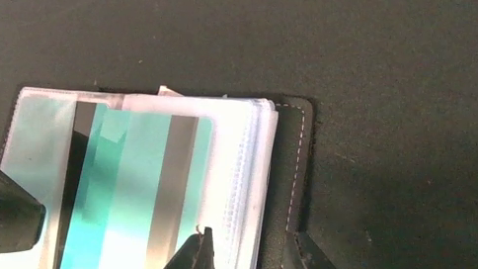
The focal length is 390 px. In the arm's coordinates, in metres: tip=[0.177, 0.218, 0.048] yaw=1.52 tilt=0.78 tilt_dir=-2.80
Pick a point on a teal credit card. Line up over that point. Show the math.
Teal credit card: pixel (126, 198)
Going straight down, the gripper lands at: (289, 245)
Offset right in the picture ≈ -0.060 m
Offset up in the picture ≈ 0.017 m
Picture right, in the arm's axes = (cos(yaw), sin(yaw)) = (cos(1.52), sin(1.52)) = (0.051, 0.999)
Picture up, in the arm's axes = (-sin(yaw), cos(yaw)) = (-0.999, 0.051)
Move = offset right * picture right + offset up * picture up = -0.060 * (0.051, 0.999) + 0.017 * (-0.999, 0.051) = (-0.020, -0.059) m
New position = tip + move = (0.177, 0.218) + (-0.020, -0.059) = (0.157, 0.159) m
Length of the move = sqrt((-0.020)^2 + (-0.059)^2) = 0.062 m
Already lined up (within 0.02 m)? 0.062 >= 0.02, so no
